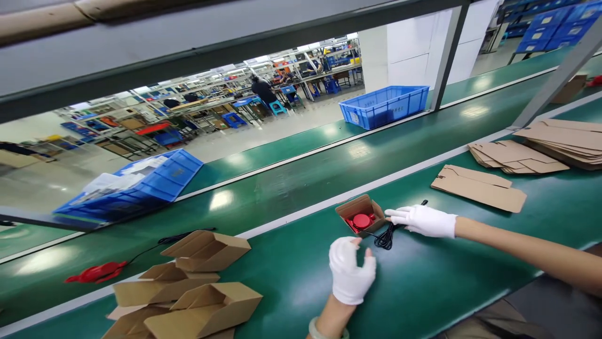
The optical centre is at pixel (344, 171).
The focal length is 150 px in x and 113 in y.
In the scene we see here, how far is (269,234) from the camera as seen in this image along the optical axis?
0.48 m

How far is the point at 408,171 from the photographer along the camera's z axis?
1.852 feet

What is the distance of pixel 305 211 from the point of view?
52.9cm

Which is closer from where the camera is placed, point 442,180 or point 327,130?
point 442,180

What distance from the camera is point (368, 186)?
553mm

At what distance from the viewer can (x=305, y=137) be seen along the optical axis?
1230 millimetres

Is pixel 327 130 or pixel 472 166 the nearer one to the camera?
pixel 472 166

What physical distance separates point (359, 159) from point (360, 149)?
0.337 ft

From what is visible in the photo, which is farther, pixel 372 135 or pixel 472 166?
pixel 372 135

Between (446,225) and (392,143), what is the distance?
619 mm

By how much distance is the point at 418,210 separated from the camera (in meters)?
0.36

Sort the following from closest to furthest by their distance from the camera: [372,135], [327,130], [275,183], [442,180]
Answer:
1. [442,180]
2. [275,183]
3. [372,135]
4. [327,130]

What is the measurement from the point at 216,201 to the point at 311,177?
505mm

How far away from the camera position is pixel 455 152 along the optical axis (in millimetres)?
602

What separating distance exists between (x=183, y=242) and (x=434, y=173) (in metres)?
0.78

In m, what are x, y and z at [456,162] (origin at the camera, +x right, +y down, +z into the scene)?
(0.413, -0.045, 0.548)

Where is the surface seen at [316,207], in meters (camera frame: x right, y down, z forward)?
(-0.099, 0.169, 0.534)

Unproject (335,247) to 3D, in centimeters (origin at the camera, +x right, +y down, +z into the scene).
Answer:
(-1.9, 20.2, 29.9)

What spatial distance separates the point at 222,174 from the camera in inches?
36.72

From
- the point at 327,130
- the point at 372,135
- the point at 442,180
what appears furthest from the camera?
the point at 327,130

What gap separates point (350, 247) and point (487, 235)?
0.855ft

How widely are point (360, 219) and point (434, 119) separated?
1.00m

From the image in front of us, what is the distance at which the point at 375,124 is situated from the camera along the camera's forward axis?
888mm
